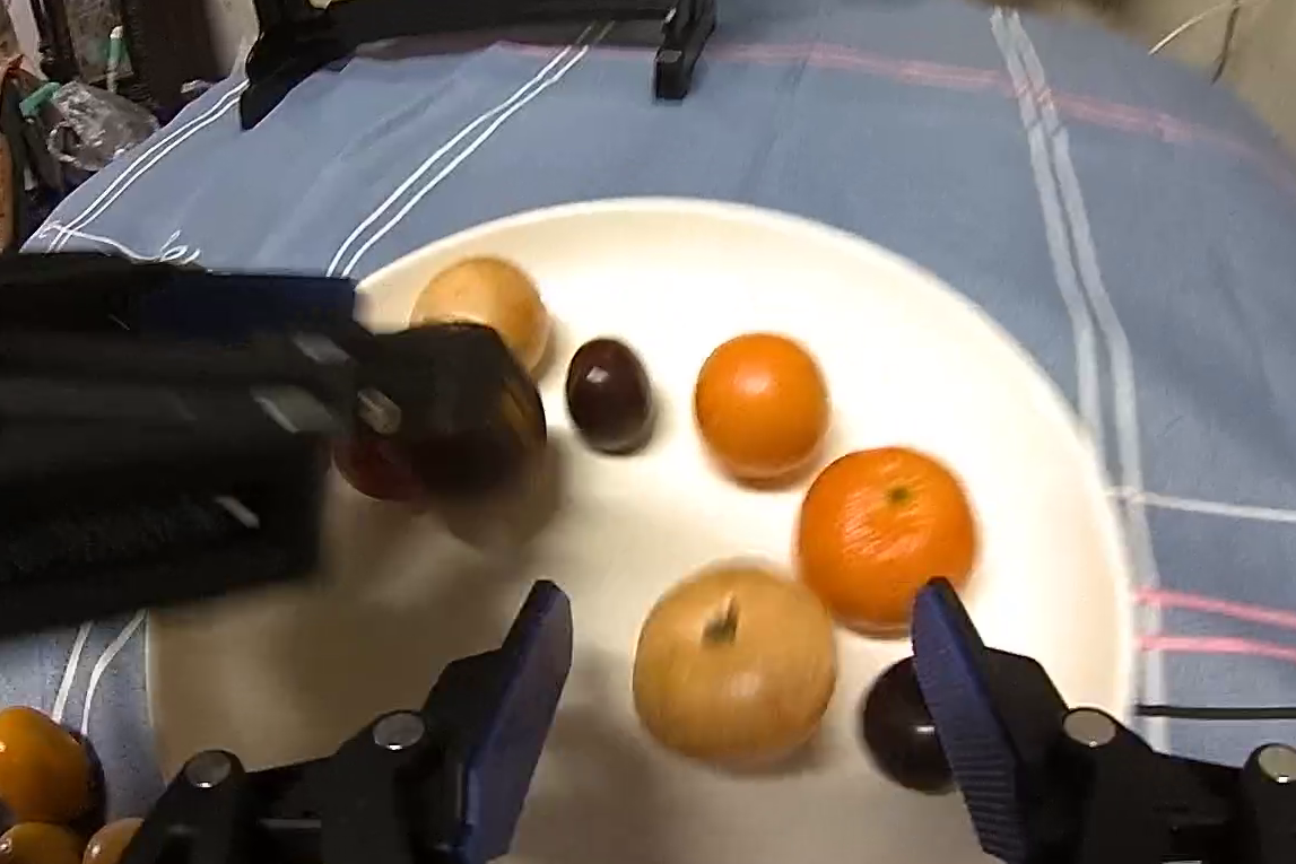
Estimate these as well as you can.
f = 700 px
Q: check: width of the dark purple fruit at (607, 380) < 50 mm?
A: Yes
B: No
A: A
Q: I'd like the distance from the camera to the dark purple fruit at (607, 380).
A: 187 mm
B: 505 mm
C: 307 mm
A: A
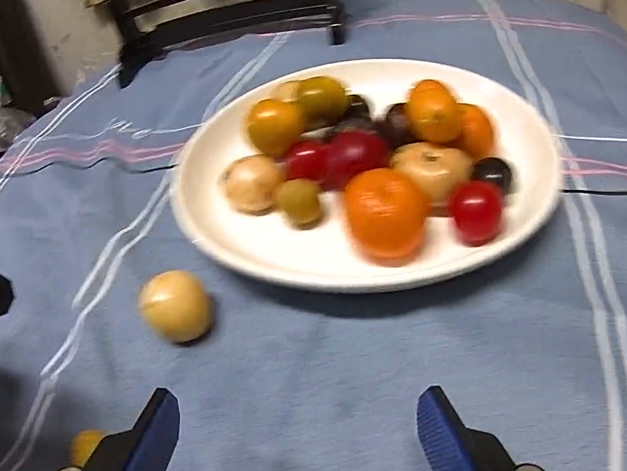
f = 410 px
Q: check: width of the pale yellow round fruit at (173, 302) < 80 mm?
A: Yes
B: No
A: A
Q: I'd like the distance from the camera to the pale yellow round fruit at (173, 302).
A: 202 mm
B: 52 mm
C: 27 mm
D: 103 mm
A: A
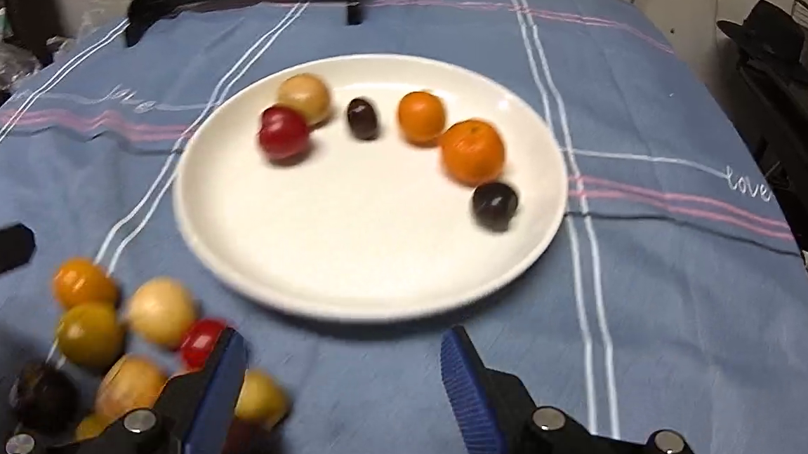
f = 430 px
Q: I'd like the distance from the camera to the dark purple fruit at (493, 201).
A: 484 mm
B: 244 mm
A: B
